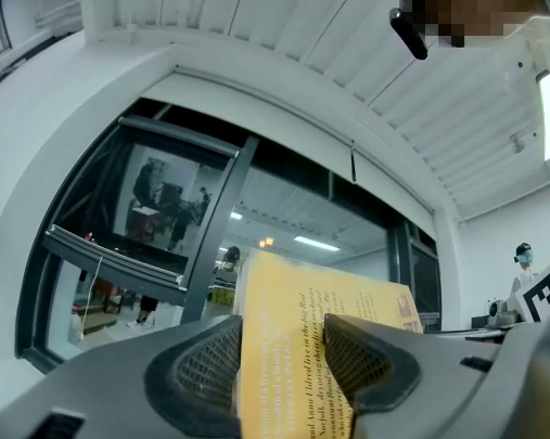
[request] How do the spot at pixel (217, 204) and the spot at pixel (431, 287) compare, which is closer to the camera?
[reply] The spot at pixel (217, 204).
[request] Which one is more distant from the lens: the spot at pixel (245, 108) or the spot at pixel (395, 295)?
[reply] The spot at pixel (245, 108).
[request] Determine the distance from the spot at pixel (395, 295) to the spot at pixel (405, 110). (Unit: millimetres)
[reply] ~2034 mm.
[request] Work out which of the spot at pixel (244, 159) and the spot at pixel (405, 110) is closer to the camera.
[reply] The spot at pixel (244, 159).
